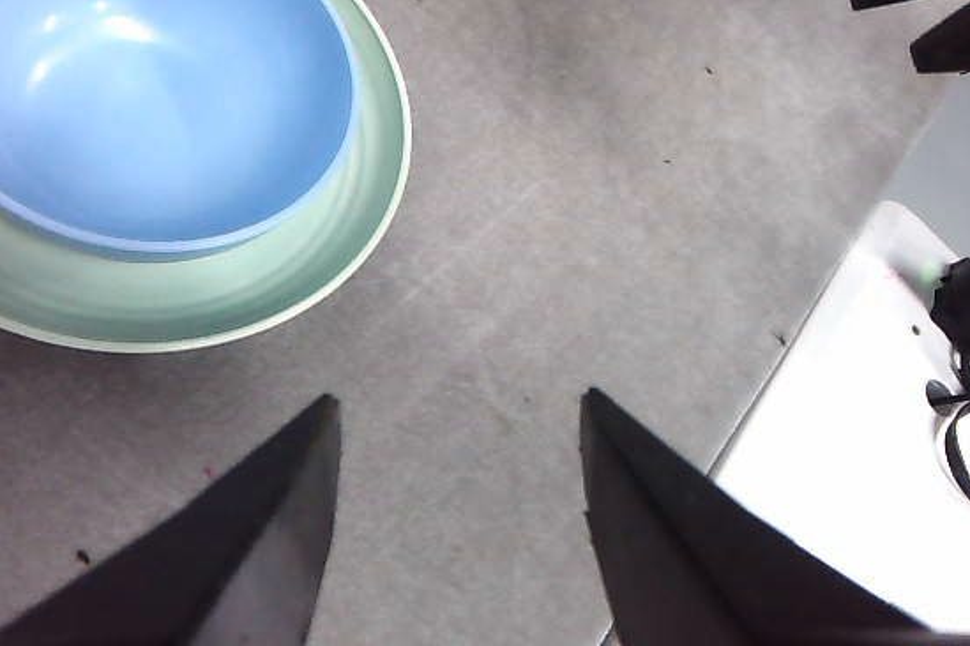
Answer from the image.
Using the blue bowl at x=126, y=67 as the anchor, which vertical direction in the image is the green plate at x=39, y=288? Answer up or down.
down
What lateral direction should the gripper take to retreat from the green plate at x=39, y=288?
right
Should the gripper move right or left so that it ends up farther from the blue bowl at x=126, y=67?
right
